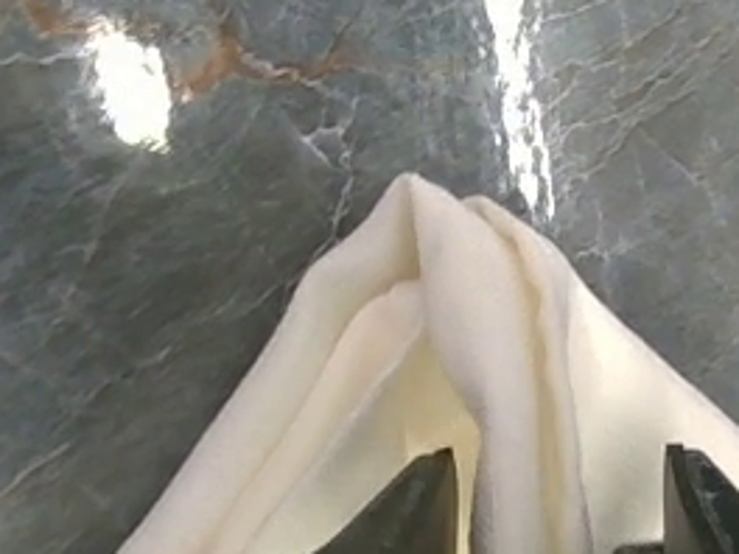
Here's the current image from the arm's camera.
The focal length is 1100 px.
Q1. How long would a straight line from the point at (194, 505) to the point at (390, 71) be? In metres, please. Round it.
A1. 0.07 m

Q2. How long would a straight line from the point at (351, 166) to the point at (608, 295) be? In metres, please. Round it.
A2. 0.06 m

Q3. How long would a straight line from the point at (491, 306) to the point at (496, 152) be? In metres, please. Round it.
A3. 0.03 m

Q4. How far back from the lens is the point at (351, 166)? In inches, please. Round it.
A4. 6 in

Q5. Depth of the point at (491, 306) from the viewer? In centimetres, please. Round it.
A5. 16 cm

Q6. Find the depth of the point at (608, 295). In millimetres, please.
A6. 197 mm

